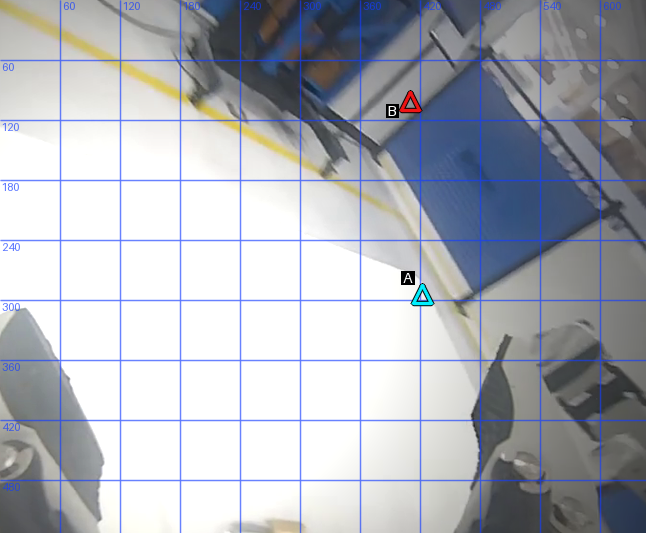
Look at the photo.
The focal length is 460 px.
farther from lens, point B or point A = point B
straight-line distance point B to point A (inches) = 109.4
